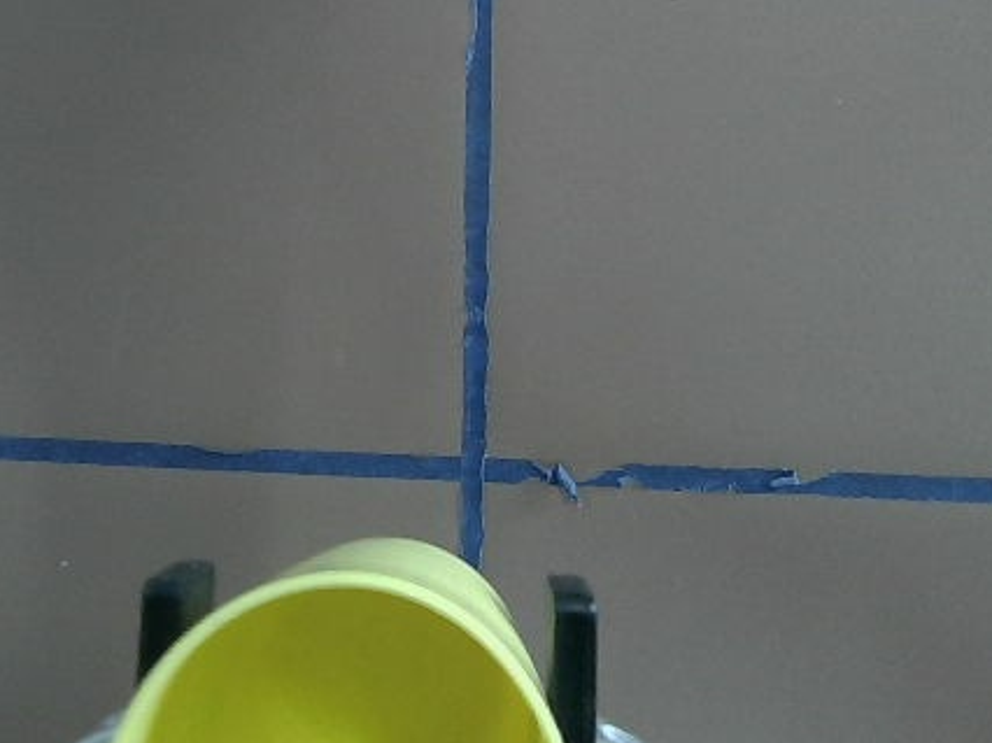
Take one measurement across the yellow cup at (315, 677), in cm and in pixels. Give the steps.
Actual span ≈ 6.4 cm
Opposite edges: (145, 677), (536, 677)
Span in the image = 536 - 145 = 391 px
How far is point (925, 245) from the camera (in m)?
0.41
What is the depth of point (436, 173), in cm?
42.3
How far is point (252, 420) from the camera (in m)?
0.43
